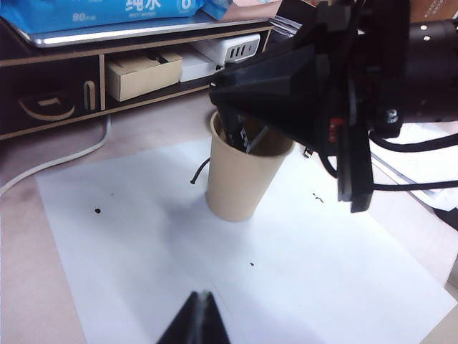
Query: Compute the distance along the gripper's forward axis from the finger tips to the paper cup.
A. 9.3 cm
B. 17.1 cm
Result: B
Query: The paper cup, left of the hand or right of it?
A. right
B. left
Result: A
